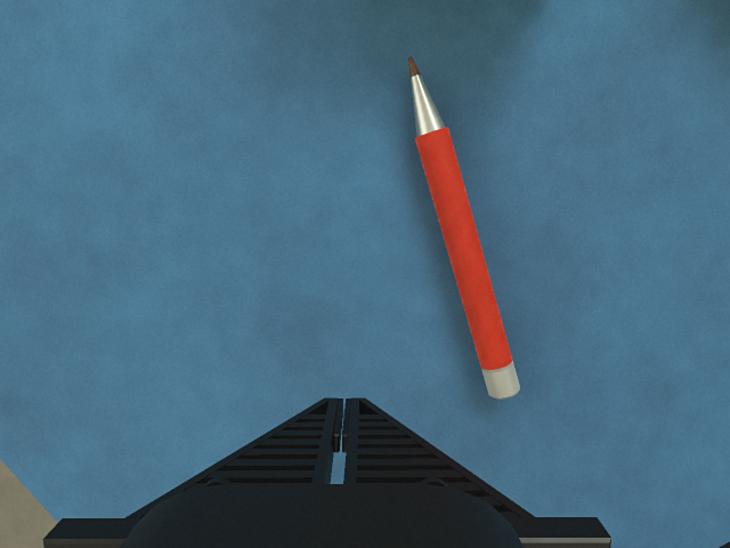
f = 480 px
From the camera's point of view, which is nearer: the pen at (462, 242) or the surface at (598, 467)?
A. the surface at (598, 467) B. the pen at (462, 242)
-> B
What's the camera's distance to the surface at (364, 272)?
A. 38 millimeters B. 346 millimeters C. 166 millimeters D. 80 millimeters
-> C
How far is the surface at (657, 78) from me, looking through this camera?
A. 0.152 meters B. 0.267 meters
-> A
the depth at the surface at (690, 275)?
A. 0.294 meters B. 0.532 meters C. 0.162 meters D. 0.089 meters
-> C
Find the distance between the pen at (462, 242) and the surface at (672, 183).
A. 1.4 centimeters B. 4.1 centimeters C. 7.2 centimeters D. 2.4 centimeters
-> C
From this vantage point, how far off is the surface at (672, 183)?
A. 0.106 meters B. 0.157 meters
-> B
